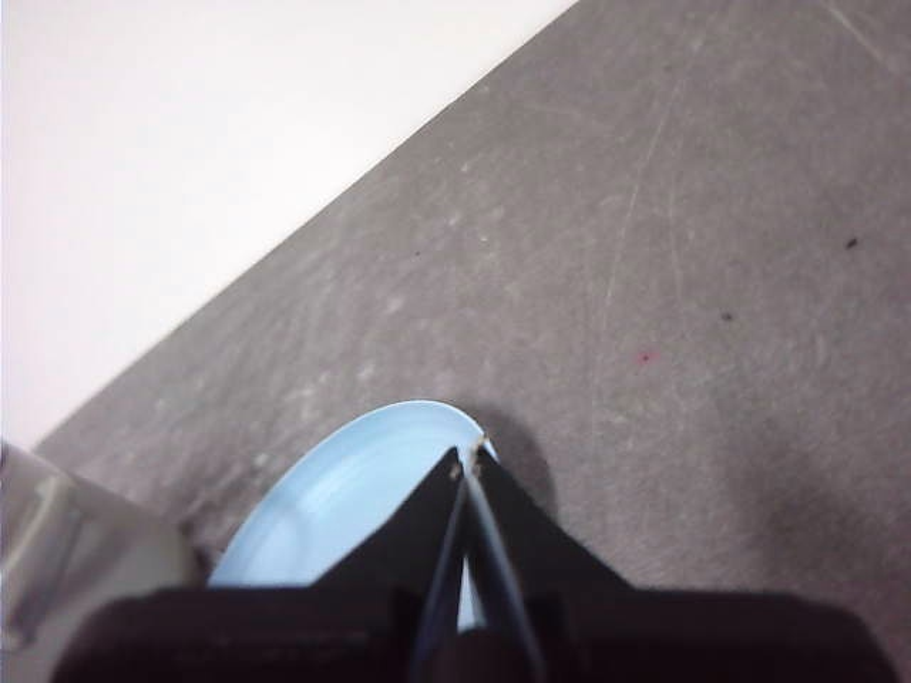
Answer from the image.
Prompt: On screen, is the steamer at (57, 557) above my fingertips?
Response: No.

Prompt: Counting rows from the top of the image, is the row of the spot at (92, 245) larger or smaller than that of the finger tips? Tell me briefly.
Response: The row number is smaller for the spot at (92, 245).

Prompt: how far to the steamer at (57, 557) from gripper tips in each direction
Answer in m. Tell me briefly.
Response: Move 0.170 metres left, 0.109 metres down and 0.103 metres forward.

